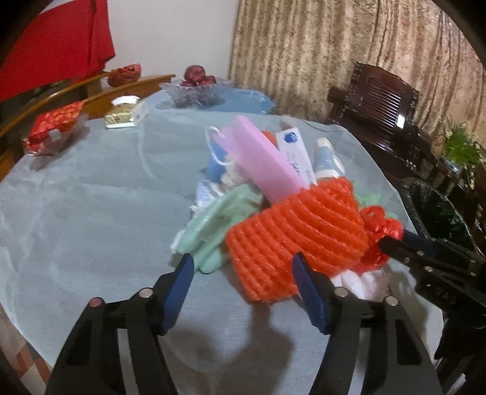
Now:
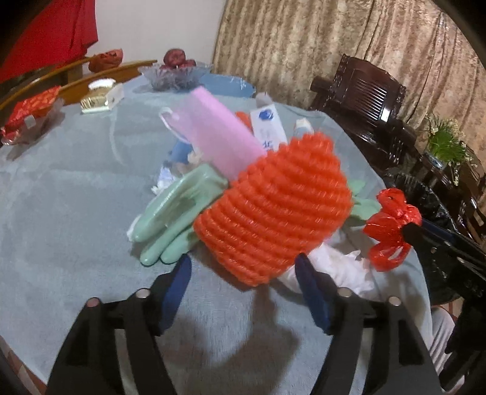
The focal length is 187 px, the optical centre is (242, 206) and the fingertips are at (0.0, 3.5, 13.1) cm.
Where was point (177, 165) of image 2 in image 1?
[212, 184]
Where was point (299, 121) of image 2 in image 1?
[320, 141]
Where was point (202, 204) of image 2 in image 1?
[236, 221]
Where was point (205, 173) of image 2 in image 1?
[240, 194]
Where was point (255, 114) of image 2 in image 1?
[281, 136]
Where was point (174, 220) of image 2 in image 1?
[211, 235]
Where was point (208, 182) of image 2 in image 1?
[243, 202]
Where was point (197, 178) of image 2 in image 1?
[234, 197]
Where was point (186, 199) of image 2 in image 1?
[224, 217]
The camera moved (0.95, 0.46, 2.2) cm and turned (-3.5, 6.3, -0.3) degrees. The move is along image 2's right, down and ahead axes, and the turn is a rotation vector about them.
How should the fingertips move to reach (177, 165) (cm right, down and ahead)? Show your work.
Match in image 1: (212, 184)
Lens distortion: too large to triangulate
Depth ≈ 17.0 cm
Right of the camera ≈ -6.3 cm
Down from the camera ≈ -4.1 cm
Offset = (right, down, depth) - fingertips = (-6.3, -4.1, 17.0) - (0.0, 3.5, 13.1) = (-6.3, -7.6, 3.9) cm
Is that point where the fingertips would close? no
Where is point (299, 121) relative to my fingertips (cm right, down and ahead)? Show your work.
Match in image 1: (320, 141)
Lens distortion: too large to triangulate
Depth ≈ 22.9 cm
Right of the camera ≈ 7.8 cm
Down from the camera ≈ -11.7 cm
Offset = (right, down, depth) - fingertips = (7.8, -11.7, 22.9) - (0.0, 3.5, 13.1) = (7.8, -15.2, 9.8) cm
Is that point where the fingertips would close? no
